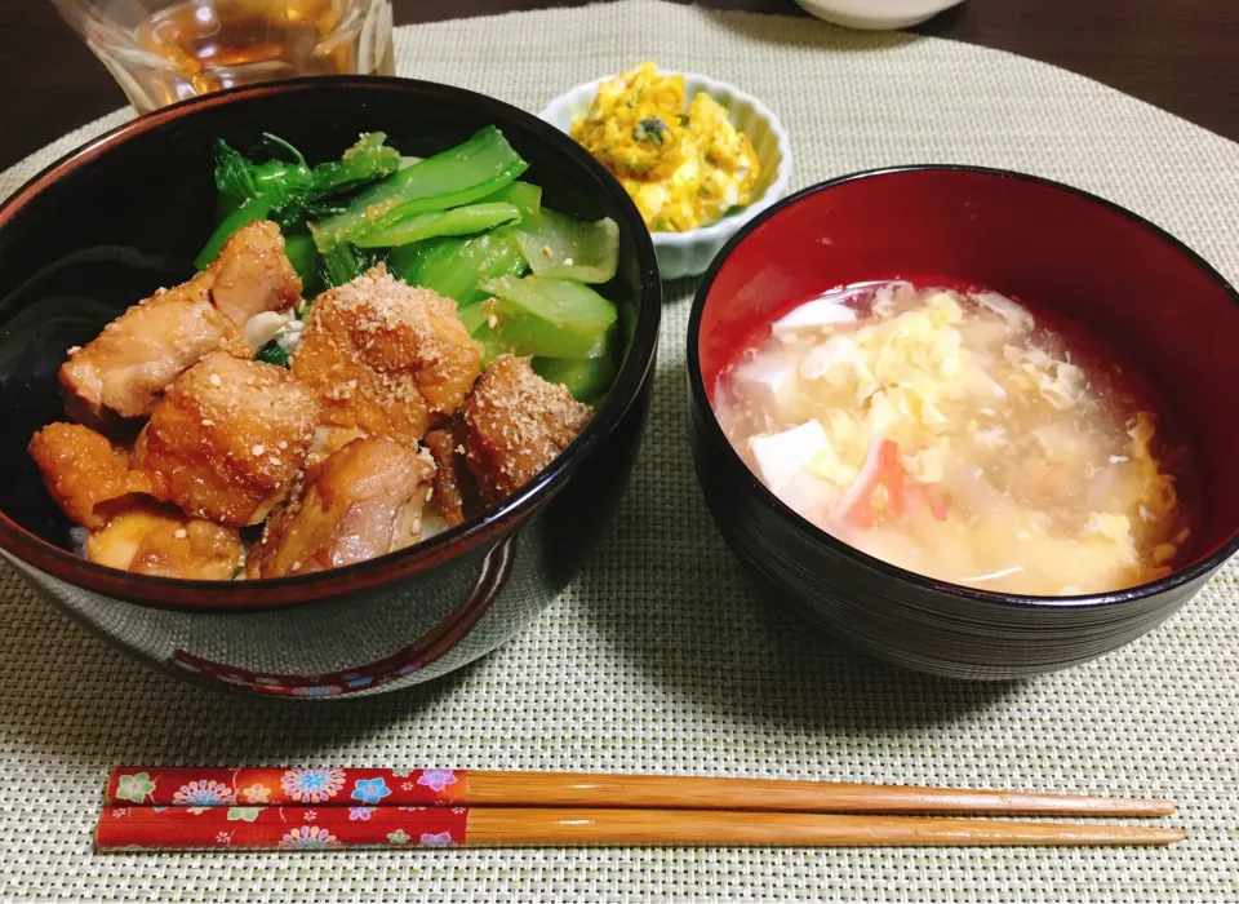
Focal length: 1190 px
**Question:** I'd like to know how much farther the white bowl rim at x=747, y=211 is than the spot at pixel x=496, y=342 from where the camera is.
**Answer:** 8.9 centimeters

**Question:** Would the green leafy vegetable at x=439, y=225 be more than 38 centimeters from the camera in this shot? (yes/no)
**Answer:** No

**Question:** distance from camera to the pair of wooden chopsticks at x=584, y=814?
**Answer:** 24.0 centimeters

